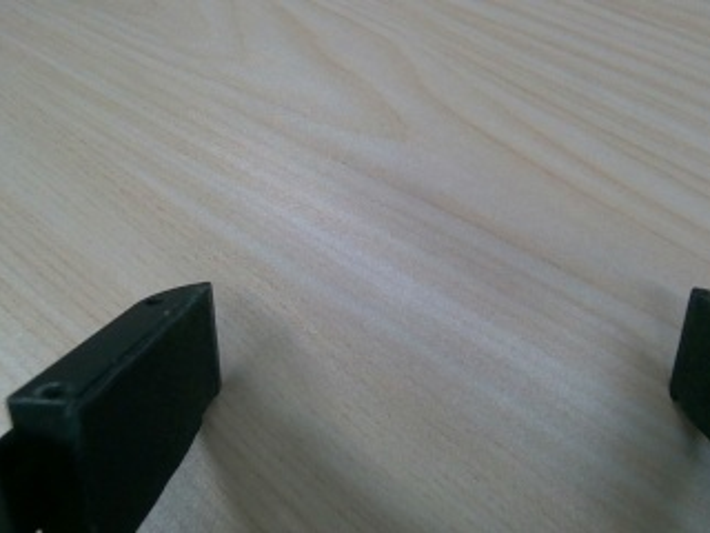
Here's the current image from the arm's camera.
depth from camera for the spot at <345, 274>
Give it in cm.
approx. 11.2 centimeters
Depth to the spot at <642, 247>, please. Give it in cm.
approx. 10.9 centimeters
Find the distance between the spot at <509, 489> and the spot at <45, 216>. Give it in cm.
approx. 12.4 centimeters
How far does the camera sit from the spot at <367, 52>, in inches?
approx. 5.7 inches
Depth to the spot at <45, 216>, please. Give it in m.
approx. 0.126 meters
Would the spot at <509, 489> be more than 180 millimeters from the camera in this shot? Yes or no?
no
